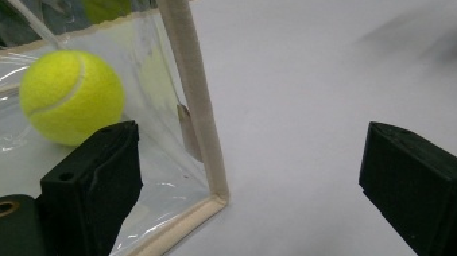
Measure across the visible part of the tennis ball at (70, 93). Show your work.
Real size ≈ 6.1 cm
Edges: (28, 119), (112, 69)
Size in the image = sqrt((112 - 28)^2 + (119 - 69)^2) = 98 px
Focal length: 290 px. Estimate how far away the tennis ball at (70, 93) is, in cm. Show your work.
Distance = focal length * real size / size in the image = 290 * 6.1 / 98 = 18.1 cm
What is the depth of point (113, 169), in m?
0.08
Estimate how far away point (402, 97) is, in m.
0.26
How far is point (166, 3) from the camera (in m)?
0.11
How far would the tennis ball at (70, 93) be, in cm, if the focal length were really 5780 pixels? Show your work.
Distance = focal length * real size / size in the image = 5780 * 6.1 / 98 = 359.8 cm
